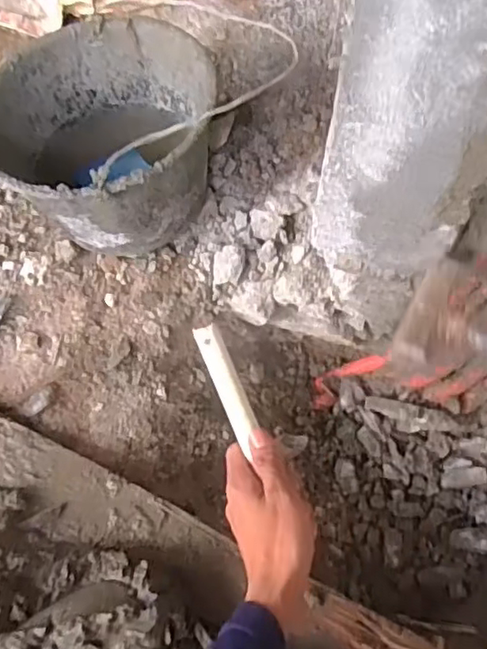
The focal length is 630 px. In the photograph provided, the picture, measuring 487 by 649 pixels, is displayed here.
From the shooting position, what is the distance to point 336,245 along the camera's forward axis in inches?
22.22

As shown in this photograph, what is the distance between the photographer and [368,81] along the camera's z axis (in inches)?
14.59

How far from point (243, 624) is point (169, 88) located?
0.56m

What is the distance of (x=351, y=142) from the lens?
426mm

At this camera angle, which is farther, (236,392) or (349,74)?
(236,392)

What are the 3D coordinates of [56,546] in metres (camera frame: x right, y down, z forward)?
(-0.182, 0.214, 0.627)

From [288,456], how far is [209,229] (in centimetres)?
28.9

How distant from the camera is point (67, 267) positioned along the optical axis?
757mm

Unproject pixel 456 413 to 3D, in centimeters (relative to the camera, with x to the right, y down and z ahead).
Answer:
(27.1, 11.2, 81.5)

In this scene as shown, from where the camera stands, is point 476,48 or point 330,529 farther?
point 330,529

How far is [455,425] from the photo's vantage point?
32.12 inches

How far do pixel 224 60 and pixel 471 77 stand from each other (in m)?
0.56

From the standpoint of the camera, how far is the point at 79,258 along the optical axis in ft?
2.49

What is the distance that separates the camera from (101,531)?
64.2 centimetres

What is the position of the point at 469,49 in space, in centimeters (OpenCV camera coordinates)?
(12.2, -14.9, 33.1)

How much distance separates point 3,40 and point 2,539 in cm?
67.2

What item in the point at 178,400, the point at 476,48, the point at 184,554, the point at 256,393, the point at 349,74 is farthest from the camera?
the point at 256,393

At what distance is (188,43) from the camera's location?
0.66 metres

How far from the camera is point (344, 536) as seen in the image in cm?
75.8

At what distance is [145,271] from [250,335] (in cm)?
16.8

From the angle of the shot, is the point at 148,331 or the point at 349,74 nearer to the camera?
the point at 349,74

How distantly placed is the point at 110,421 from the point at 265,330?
9.74 inches

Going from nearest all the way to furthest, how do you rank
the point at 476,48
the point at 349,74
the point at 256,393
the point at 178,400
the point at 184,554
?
the point at 476,48
the point at 349,74
the point at 184,554
the point at 178,400
the point at 256,393
